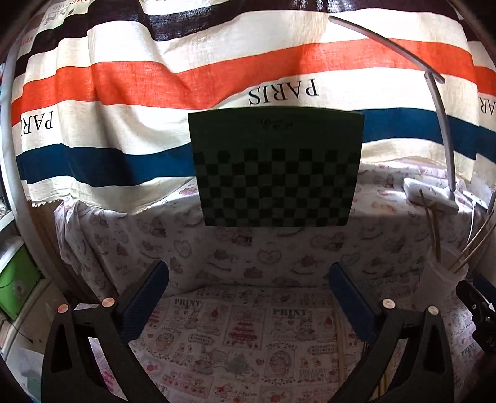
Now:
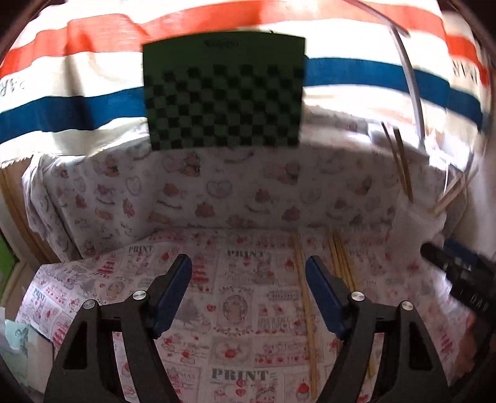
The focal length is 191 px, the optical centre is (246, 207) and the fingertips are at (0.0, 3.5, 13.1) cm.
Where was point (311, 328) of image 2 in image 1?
[343, 376]
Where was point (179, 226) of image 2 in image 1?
[227, 283]
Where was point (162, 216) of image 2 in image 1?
[210, 275]
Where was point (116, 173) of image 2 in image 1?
[163, 235]
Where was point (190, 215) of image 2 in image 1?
[238, 276]
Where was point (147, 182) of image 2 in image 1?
[197, 247]
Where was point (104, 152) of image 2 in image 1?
[149, 212]
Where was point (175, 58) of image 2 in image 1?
[229, 136]
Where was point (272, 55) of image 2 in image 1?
[331, 138]
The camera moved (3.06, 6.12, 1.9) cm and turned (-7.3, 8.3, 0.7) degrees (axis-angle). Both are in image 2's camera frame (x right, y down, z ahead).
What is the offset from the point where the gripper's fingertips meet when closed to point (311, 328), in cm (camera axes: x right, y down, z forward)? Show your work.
Same point in image 1: (343, 376)
Lens distortion: too large to triangulate
Depth ≈ 16.9 cm
Right of the camera ≈ 7.0 cm
Down from the camera ≈ 13.2 cm
Offset = (right, down, depth) - fingertips = (7.0, 13.2, 16.9) - (0.0, 3.5, 13.1) = (7.0, 9.7, 3.8) cm
If I closed now, would that point be between the fingertips? no
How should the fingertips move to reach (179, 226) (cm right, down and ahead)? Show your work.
Same point in image 1: (227, 283)
Lens distortion: too large to triangulate
Depth ≈ 29.5 cm
Right of the camera ≈ -10.9 cm
Down from the camera ≈ 3.2 cm
Offset = (right, down, depth) - fingertips = (-10.9, 3.2, 29.5) - (0.0, 3.5, 13.1) = (-10.9, -0.3, 16.4) cm
If I closed now, would that point be between the fingertips? no
